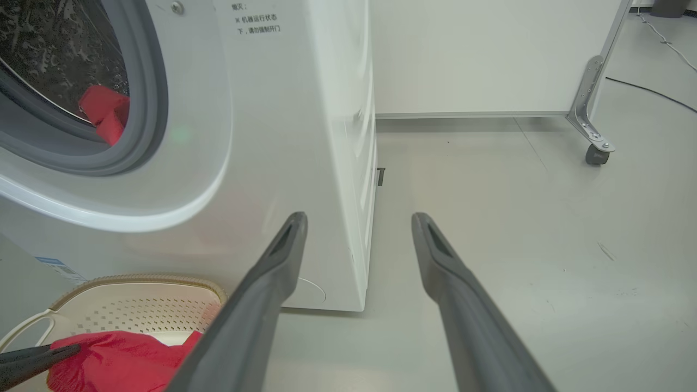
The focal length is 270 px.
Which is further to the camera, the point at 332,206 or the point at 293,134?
the point at 332,206

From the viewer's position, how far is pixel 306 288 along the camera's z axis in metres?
0.407

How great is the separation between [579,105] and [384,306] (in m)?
0.791

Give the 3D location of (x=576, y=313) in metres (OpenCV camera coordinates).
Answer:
(0.380, 0.168, 0.426)

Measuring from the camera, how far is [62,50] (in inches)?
17.16

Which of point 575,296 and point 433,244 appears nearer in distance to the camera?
point 433,244

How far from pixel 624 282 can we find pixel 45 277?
1213 mm

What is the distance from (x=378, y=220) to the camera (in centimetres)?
63.3

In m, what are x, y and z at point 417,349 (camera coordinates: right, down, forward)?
(0.112, 0.216, 0.416)

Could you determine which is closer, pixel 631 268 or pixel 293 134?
pixel 293 134

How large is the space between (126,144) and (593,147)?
0.960 metres

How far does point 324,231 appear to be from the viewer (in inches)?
12.30

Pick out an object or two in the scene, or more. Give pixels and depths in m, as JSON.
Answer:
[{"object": "washing machine", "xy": [304, 108], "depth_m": 0.213}]

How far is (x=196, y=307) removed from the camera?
0.422m

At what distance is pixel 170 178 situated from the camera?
304mm

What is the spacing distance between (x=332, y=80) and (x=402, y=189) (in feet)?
1.671

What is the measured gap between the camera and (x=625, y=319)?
1.329 ft

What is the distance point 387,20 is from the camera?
0.661 metres
